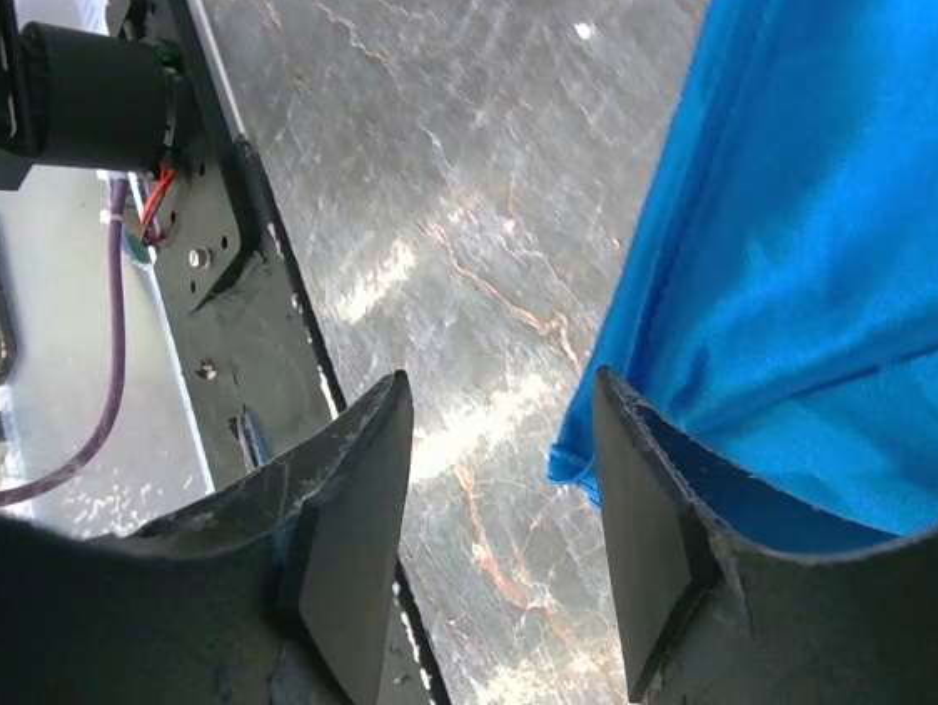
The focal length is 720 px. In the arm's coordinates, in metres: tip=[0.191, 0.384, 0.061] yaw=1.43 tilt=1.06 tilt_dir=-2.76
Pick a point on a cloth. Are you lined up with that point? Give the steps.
Cloth: at (912, 316)
Spot straight below the gripper: (632, 367)
Error right in the picture ≈ 0.066 m
Error up in the picture ≈ 0.015 m
Picture right, in the arm's axes = (cos(yaw), sin(yaw)) = (cos(1.43), sin(1.43)) = (0.140, 0.990)
Picture up, in the arm's axes = (-sin(yaw), cos(yaw)) = (-0.990, 0.140)
Move = error right × picture right + error up × picture up = 0.066 × (0.140, 0.990) + 0.015 × (-0.990, 0.140) = (-0.006, 0.067) m
Target = tip + move = (0.191, 0.384) + (-0.006, 0.067) = (0.185, 0.451) m
Distance to move = √((-0.006)² + 0.067²) = 0.067 m
Lined up (within 0.02 m)? 0.067 ≥ 0.02, so no
